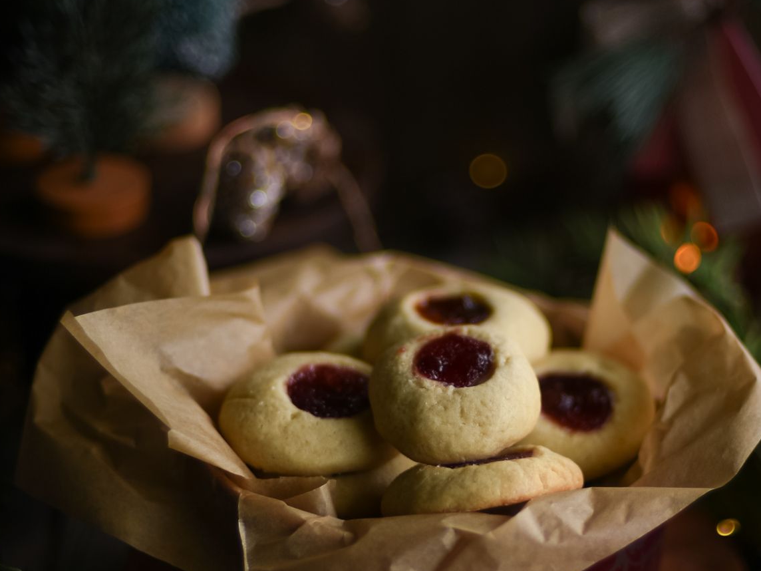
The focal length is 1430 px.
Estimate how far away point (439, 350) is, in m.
0.422
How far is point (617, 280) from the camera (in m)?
0.470
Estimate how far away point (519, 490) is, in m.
0.393
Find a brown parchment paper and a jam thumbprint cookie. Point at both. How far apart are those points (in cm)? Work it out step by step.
Brown parchment paper: at (292, 526), depth ≈ 38.9 cm
Jam thumbprint cookie: at (481, 484), depth ≈ 39.4 cm
Offset in the image plane ≈ 5.3 cm
Depth offset = 39.4 - 38.9 = 0.5 cm
Straight-line distance = √(offset in the image plane² + depth offset²) = √(5.3² + 0.5²) = 5.3 cm
